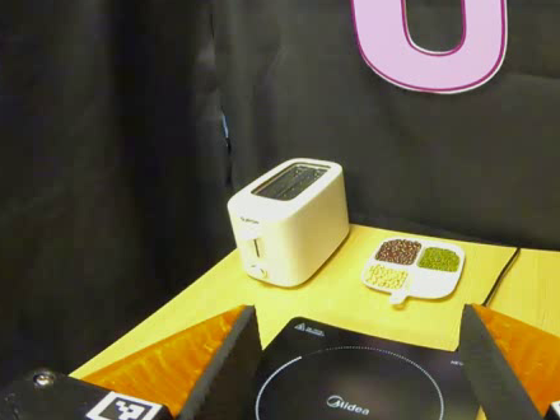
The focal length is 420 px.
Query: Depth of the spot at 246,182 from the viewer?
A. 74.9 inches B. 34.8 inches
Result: B
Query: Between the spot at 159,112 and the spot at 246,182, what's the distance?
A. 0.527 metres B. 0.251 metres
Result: B
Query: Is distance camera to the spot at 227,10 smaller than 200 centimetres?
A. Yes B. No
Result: A
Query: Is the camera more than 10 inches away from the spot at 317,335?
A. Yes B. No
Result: A
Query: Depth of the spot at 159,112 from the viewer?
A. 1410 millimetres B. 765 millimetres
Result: B
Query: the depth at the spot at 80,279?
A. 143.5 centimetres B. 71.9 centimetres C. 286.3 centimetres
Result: B
